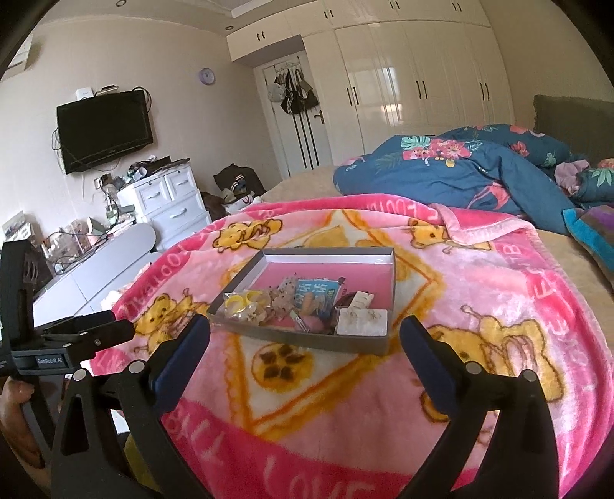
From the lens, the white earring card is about 288 mm away.
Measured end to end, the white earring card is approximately 63 mm.
